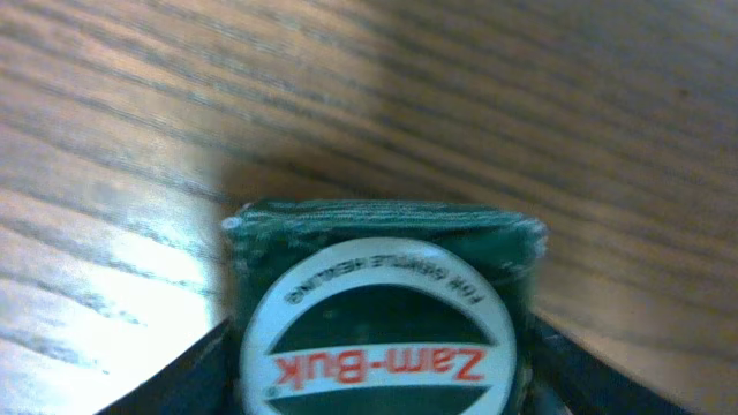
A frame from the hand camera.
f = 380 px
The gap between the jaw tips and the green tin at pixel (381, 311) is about 2.9 cm.
